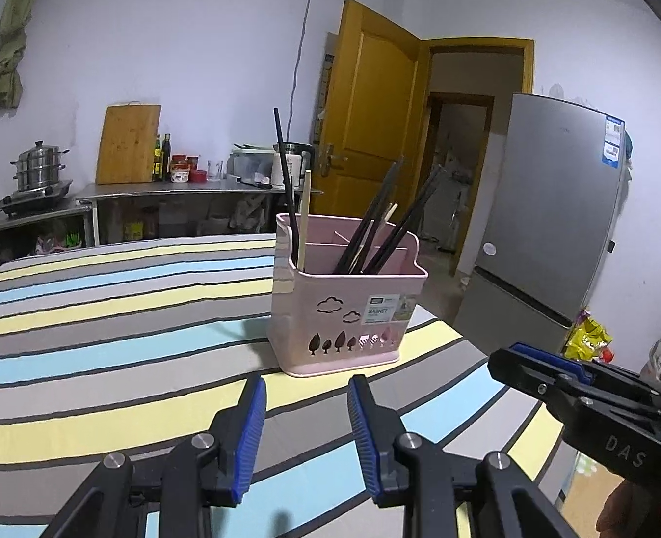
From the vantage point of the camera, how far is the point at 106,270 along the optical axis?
1.378 ft

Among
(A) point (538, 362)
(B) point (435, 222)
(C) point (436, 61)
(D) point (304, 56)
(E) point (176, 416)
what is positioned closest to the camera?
(A) point (538, 362)

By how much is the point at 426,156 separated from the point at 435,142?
233mm

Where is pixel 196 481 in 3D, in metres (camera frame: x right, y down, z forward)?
(-0.032, 0.050, 0.053)

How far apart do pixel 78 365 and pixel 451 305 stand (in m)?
2.463

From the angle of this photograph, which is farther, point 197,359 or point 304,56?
point 304,56

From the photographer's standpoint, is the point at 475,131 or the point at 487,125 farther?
the point at 475,131

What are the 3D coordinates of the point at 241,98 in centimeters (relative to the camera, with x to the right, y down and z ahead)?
(-50.1, -103.0, 152.9)

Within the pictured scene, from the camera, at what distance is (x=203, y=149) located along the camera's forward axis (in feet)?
5.001

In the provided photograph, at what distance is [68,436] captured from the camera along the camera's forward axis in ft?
0.479

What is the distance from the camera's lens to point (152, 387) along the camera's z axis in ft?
0.744

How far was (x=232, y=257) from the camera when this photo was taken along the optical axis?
56.5 centimetres

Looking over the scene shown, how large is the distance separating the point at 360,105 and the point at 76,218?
1.578 metres

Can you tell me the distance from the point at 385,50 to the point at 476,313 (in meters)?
1.619

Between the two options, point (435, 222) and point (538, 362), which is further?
point (435, 222)

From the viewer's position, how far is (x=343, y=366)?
309mm

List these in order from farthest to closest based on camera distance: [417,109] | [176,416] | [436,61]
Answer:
1. [436,61]
2. [417,109]
3. [176,416]

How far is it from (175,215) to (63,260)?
1.128 meters

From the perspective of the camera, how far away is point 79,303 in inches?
12.35

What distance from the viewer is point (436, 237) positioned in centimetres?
377.9

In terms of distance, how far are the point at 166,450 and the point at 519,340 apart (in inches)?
46.61

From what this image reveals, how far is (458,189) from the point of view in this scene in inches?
148.26

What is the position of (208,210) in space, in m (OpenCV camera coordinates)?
(-0.688, -0.350, 1.604)
